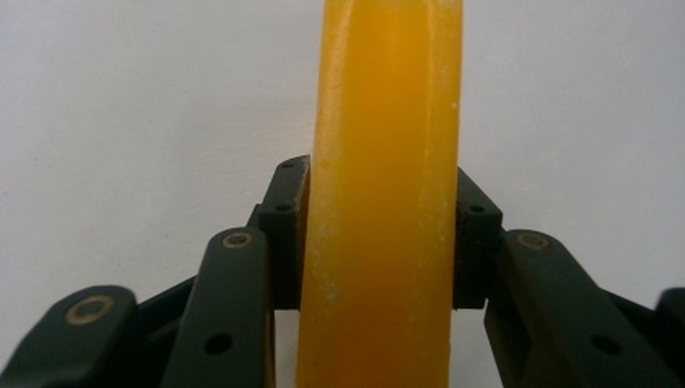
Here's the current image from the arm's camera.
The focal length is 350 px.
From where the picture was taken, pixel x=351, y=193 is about 7.7 centimeters away.
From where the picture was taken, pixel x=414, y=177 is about 7.7 centimeters away.
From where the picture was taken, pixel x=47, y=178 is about 13.1 centimeters away.
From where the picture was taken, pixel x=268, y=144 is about 13.8 centimeters away.
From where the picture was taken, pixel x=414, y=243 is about 7.6 centimeters away.
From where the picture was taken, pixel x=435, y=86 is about 7.8 centimeters away.
